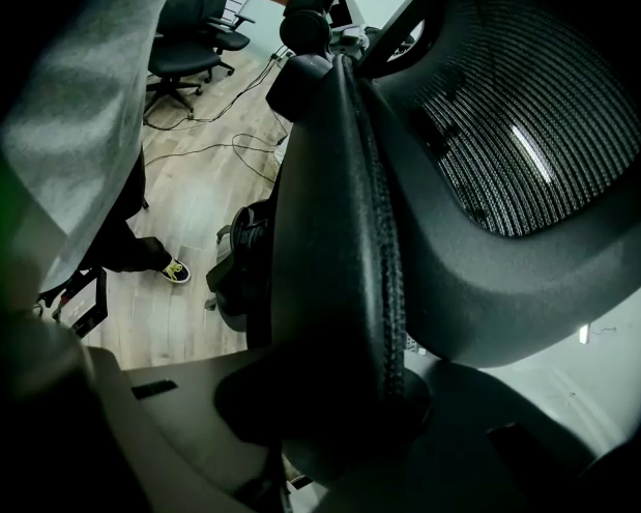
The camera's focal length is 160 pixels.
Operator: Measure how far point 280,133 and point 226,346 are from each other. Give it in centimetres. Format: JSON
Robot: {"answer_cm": 194.8}
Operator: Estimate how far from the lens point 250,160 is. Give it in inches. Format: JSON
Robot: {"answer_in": 44.2}
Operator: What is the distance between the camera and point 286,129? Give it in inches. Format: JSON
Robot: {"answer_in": 57.5}
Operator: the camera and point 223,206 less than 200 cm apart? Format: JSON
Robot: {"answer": true}
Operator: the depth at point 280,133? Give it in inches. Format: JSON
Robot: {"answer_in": 54.9}
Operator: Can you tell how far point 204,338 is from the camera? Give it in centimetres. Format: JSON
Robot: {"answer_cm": 70.7}
